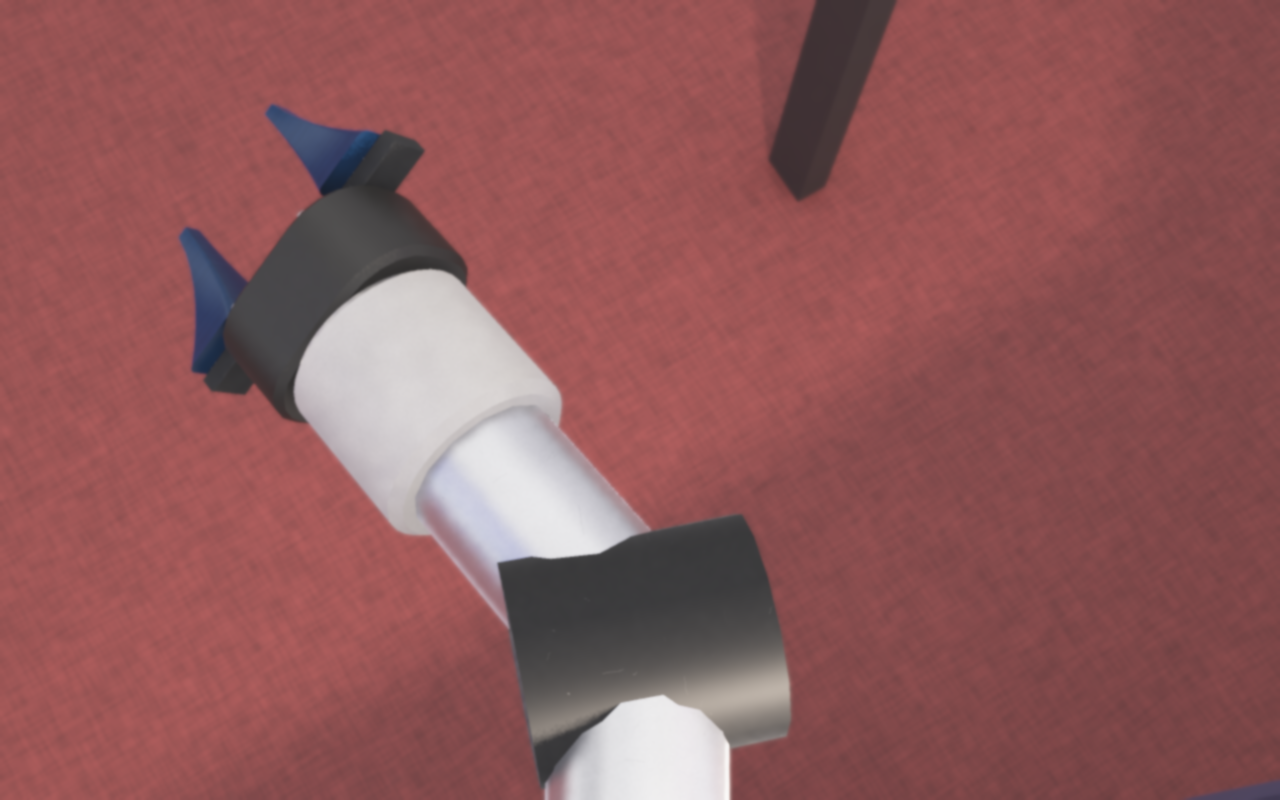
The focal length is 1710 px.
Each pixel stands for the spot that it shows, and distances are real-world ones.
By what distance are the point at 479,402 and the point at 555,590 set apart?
0.193ft

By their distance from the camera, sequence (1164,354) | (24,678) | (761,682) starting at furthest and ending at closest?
(1164,354)
(24,678)
(761,682)

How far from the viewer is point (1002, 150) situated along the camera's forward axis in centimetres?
163.9

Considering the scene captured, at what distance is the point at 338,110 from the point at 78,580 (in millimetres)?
494

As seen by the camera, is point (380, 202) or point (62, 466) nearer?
point (380, 202)

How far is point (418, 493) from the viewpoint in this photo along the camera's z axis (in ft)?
1.51

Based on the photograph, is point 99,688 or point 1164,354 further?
point 1164,354

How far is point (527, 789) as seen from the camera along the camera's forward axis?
4.716 feet

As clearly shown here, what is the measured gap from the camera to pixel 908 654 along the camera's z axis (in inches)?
58.65

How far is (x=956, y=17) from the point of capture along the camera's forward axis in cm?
168.0

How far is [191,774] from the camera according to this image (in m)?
1.43

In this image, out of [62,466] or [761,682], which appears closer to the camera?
[761,682]

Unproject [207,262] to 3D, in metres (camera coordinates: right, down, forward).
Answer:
(-0.133, -0.042, 0.524)

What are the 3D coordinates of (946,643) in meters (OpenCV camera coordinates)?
(0.269, 0.213, 1.495)

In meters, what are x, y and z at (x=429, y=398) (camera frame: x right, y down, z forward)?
(-0.056, 0.000, 0.453)

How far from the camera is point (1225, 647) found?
1508 mm

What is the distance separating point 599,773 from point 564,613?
39 mm

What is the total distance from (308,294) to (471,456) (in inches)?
2.75

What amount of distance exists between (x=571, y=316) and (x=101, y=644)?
50.0cm

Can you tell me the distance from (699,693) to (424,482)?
96 mm

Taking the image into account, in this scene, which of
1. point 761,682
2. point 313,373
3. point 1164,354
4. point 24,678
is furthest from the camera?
point 1164,354

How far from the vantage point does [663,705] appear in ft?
1.37

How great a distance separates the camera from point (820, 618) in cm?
149.5
